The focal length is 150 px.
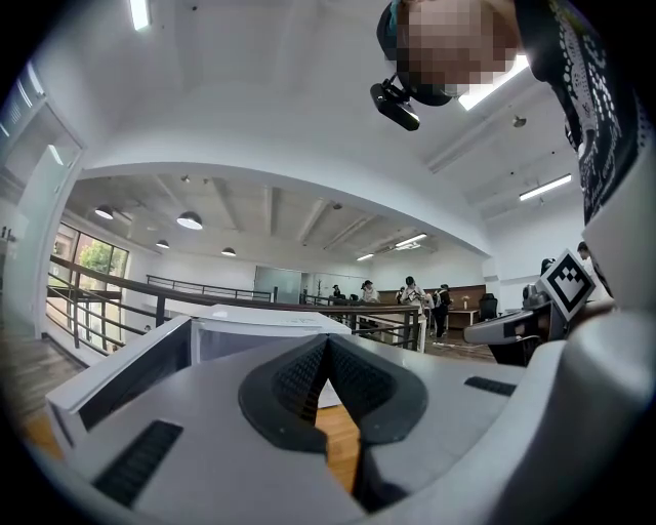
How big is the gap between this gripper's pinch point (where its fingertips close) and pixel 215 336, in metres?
0.602

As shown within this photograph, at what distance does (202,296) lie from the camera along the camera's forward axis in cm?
91.5

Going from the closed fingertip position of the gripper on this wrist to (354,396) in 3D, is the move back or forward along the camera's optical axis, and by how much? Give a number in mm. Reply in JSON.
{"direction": "back", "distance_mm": 39}

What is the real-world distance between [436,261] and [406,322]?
12.419 feet

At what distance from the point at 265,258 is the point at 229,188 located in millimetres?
2486

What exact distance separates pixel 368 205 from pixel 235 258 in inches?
180.73

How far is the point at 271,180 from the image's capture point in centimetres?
135.5

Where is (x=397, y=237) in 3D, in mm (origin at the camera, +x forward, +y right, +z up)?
(4738, 2283, 764)

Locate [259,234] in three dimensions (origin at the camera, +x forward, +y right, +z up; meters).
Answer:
(5.051, -2.312, 0.918)

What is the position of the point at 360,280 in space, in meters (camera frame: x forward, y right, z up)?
(5.190, 1.142, -0.672)

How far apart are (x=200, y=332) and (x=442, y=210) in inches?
123.37

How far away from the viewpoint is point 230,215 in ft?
13.362

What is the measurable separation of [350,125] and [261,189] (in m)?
2.501

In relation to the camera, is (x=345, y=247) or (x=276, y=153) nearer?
(x=276, y=153)

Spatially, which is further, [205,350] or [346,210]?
[346,210]

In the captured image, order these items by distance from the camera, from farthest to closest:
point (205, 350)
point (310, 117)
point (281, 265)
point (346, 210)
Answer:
1. point (281, 265)
2. point (346, 210)
3. point (310, 117)
4. point (205, 350)

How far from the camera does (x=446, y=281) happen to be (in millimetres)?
3964

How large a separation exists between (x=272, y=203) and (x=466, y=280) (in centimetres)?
578.6

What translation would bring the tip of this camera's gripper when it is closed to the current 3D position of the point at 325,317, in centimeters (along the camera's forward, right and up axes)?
(43.9, -1.3, -15.5)

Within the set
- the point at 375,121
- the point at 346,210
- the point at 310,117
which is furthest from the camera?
the point at 346,210

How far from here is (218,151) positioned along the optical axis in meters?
1.121

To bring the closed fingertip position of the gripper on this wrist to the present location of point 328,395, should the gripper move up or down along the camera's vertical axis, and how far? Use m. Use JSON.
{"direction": "down", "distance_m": 0.320}

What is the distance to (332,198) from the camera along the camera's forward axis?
1606mm

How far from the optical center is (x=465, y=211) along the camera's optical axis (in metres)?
2.601

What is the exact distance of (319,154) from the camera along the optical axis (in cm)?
149.8

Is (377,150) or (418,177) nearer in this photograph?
(377,150)

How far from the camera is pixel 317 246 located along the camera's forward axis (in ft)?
17.904
